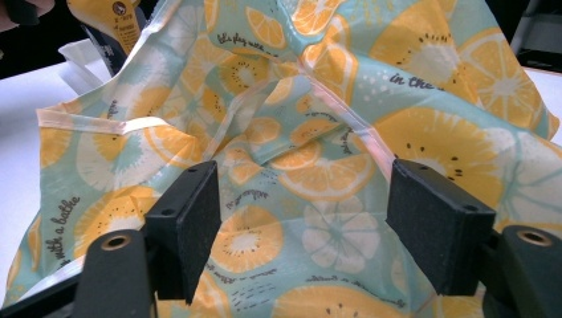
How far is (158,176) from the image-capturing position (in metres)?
0.157

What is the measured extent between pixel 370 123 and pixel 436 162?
3.0 cm

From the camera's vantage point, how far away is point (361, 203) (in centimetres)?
15.9

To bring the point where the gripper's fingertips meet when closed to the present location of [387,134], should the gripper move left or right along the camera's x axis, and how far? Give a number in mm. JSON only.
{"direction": "right", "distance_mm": 34}

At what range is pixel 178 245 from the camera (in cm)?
6.8

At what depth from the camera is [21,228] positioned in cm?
23.2

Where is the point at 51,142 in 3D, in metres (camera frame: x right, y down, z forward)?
(-0.107, -0.008, 0.133)

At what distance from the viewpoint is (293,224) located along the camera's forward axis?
0.163 meters

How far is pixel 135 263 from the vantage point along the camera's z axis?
0.183ft

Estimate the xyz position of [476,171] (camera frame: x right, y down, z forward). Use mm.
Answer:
(64, 4, 92)

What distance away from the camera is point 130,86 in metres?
0.174

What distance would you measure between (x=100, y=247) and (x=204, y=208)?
2.9 centimetres

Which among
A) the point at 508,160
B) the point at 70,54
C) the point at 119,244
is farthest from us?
the point at 70,54

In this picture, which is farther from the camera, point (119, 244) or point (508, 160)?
point (508, 160)

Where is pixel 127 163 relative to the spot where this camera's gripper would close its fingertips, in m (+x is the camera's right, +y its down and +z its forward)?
(-0.093, -0.006, 0.046)

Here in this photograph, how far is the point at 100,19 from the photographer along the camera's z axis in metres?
0.273

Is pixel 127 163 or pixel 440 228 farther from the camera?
pixel 127 163

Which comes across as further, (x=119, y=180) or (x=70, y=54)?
(x=70, y=54)

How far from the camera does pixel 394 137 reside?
111 mm

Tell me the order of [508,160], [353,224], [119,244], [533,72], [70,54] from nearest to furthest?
[119,244], [508,160], [353,224], [533,72], [70,54]

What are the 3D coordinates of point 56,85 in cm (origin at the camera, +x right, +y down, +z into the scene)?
(-35.1, -11.7, 44.7)

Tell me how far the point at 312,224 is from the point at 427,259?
87 mm

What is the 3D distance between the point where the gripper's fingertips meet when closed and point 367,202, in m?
0.062

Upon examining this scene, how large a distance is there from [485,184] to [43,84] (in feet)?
1.928

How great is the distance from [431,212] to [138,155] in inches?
5.73

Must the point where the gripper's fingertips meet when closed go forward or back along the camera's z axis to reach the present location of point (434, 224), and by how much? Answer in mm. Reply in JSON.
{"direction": "back", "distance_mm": 39}

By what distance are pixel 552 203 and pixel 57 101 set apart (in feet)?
1.704
